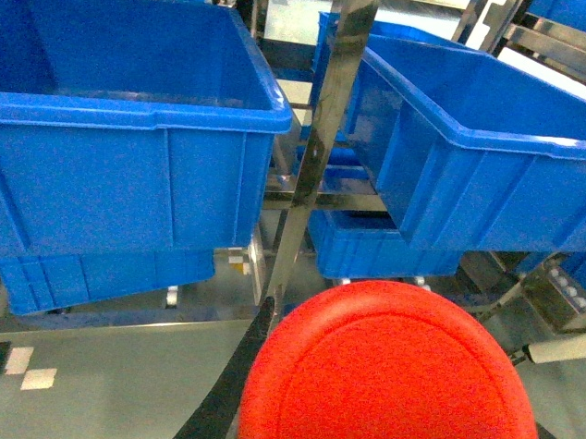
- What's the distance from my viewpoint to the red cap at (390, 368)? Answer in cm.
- About 7 centimeters from the camera.
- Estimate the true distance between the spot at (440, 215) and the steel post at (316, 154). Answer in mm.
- I get 179 millimeters.
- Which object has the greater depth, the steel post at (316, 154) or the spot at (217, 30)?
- The spot at (217, 30) is more distant.
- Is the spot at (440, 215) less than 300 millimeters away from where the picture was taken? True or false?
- False
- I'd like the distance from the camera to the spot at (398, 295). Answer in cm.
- It's roughly 8 centimeters from the lens.
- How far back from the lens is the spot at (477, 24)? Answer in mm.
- I'd estimate 1183 millimeters.
